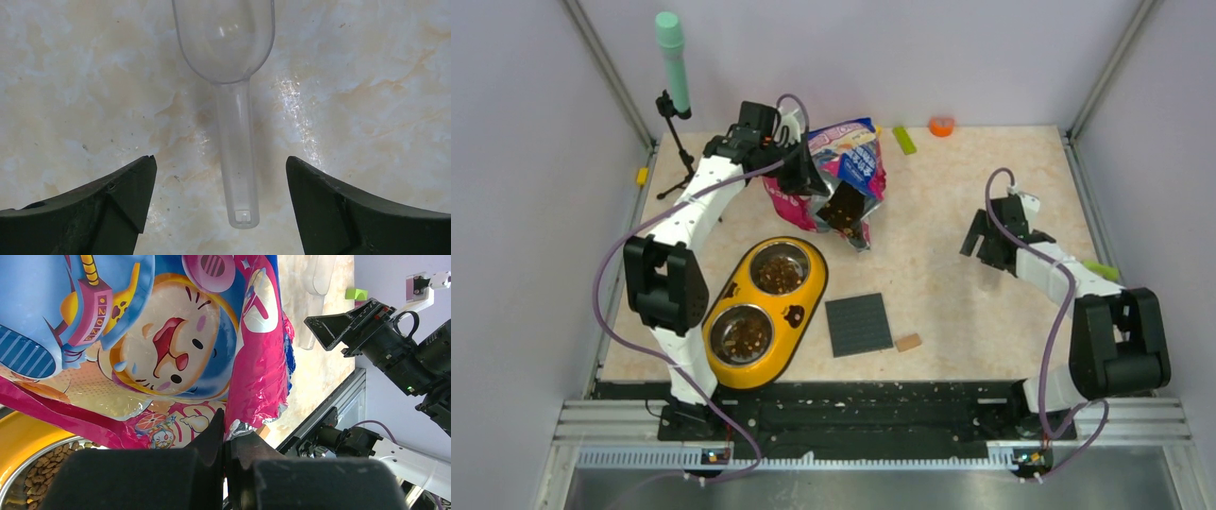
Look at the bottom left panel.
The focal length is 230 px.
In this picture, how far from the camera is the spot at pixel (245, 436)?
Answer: 9.4 cm
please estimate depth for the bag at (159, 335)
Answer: 14.8 cm
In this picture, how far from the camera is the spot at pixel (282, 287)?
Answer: 44.2 cm
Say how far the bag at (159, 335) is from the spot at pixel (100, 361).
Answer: 4.1 cm
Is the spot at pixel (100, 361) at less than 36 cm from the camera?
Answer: yes
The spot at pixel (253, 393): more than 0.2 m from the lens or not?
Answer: no
